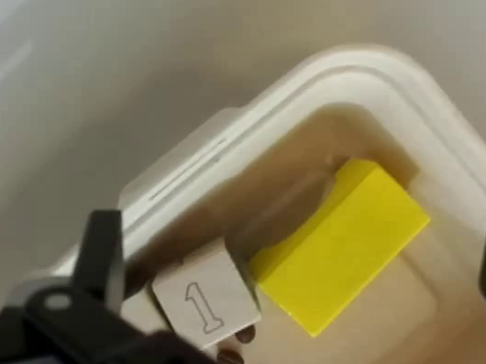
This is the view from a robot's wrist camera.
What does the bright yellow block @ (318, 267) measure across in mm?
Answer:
~31 millimetres
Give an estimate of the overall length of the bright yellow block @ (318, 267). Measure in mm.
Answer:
~59 millimetres
